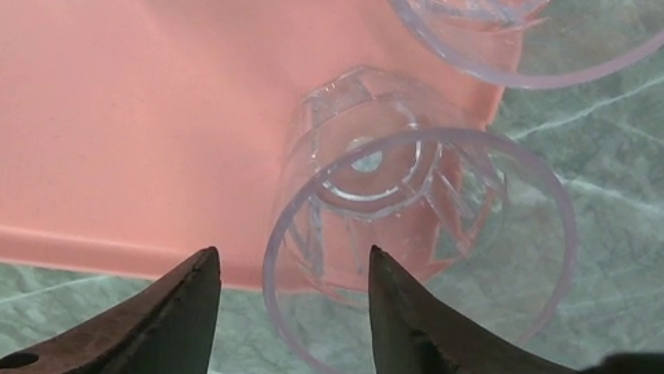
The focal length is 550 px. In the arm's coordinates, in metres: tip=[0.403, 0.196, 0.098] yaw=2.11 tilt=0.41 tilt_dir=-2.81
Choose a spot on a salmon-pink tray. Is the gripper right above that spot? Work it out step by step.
Salmon-pink tray: pixel (58, 119)
Going straight down, the gripper lands at: (281, 150)
Offset right in the image ≈ -0.085 m
Offset up in the image ≈ 0.016 m
Image right, in the arm's axes = (cos(yaw), sin(yaw)) = (cos(2.11), sin(2.11)) = (-0.513, 0.858)
Image up, in the arm's axes = (-sin(yaw), cos(yaw)) = (-0.858, -0.513)
Move = offset right × image right + offset up × image up = -0.085 × (-0.513, 0.858) + 0.016 × (-0.858, -0.513) = (0.030, -0.081) m
New position = tip + move = (0.403, 0.196) + (0.030, -0.081) = (0.433, 0.115) m
Length of the move = √(0.030² + (-0.081)²) = 0.086 m
Lined up (within 0.02 m)? 0.086 ≥ 0.02, so no
